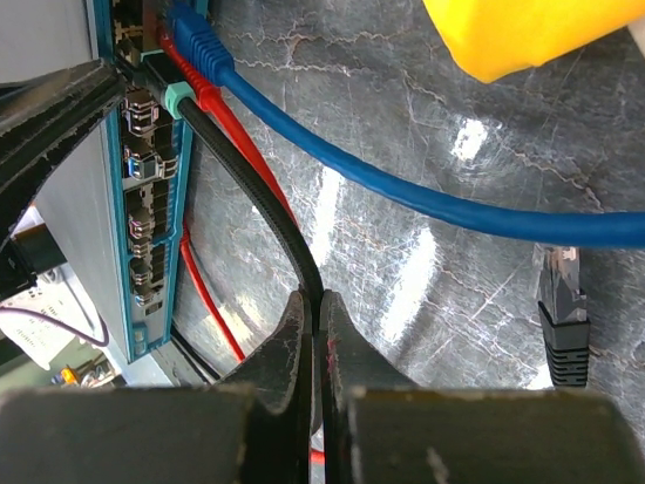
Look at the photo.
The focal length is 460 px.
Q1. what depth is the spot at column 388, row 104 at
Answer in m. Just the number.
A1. 0.140

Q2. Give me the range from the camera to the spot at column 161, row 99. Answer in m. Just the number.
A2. 0.155

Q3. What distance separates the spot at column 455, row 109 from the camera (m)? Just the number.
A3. 0.124

